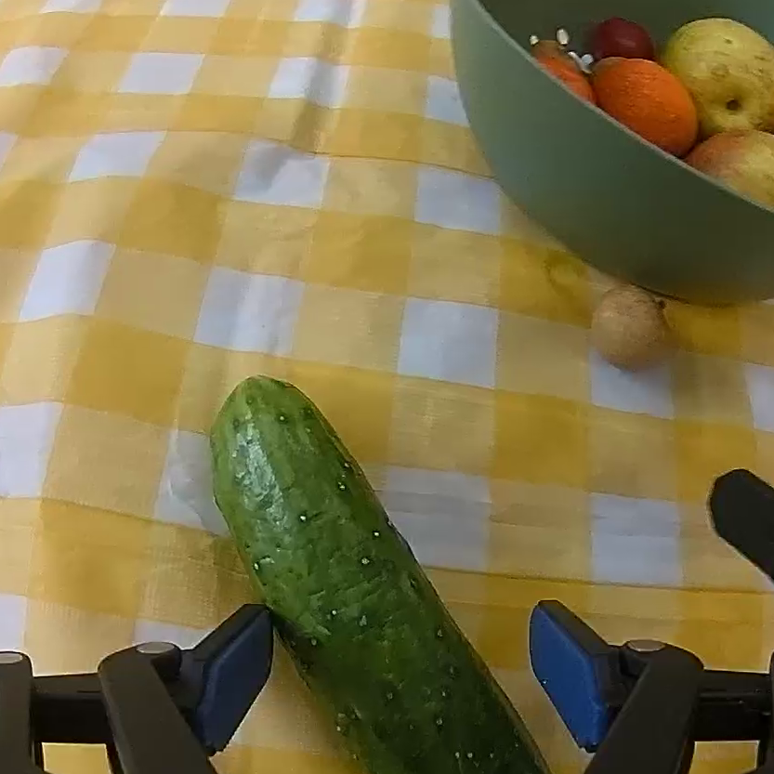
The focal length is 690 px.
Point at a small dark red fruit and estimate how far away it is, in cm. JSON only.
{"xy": [620, 35], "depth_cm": 24.6}
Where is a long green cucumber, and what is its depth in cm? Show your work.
Position in the image: (364, 604)
Endpoints: (292, 658), (425, 573)
Size in pixels = √((425 − 292)² + (658 − 573)²) = 158 px
Physical size ≈ 3.3 cm
Depth = focal length × physical size ÷ size in pixels = 690 × 3.3 ÷ 158 = 14.4 cm
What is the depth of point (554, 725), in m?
0.173
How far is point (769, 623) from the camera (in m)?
0.192
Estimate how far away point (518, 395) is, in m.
0.205
